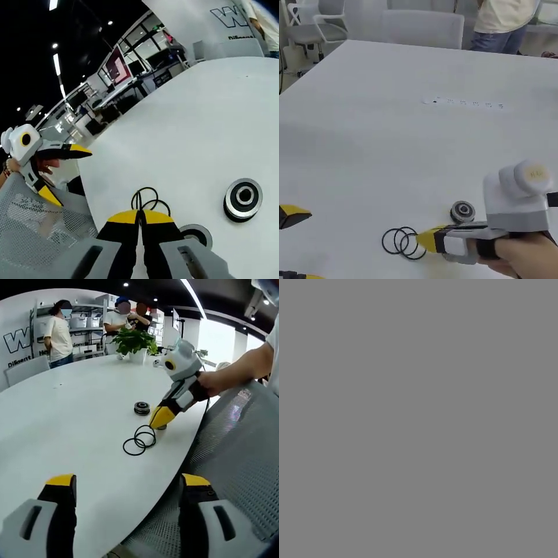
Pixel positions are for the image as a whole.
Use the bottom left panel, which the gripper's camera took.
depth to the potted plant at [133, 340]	31 inches
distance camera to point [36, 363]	30 inches
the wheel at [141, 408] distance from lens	12 inches
